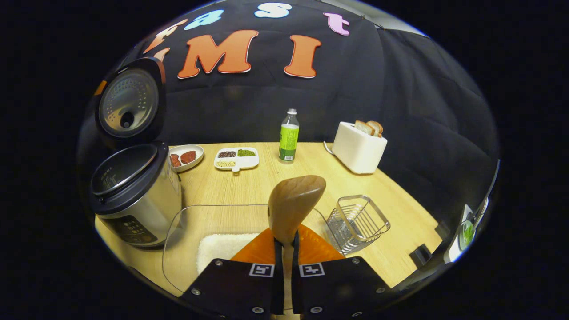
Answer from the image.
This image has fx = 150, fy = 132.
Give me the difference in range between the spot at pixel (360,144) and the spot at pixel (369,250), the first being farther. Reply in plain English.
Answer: My estimate is 9.2 inches.
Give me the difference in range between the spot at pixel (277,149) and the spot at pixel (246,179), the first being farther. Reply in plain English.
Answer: My estimate is 8.8 inches.
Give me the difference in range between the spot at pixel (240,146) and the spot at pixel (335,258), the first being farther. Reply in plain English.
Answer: My estimate is 21.8 inches.
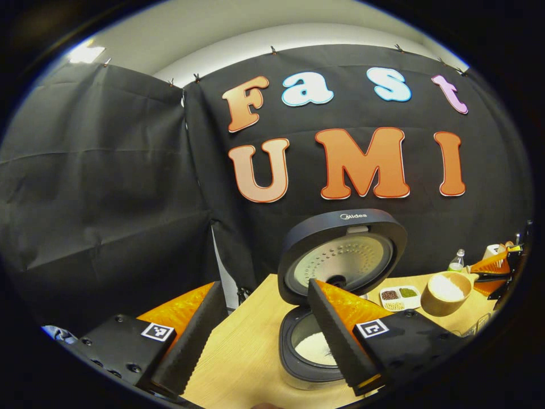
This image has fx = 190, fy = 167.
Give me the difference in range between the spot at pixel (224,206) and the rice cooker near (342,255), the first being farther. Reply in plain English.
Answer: My estimate is 27.4 inches.
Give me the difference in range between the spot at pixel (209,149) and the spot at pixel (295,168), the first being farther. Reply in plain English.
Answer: My estimate is 7.5 inches.
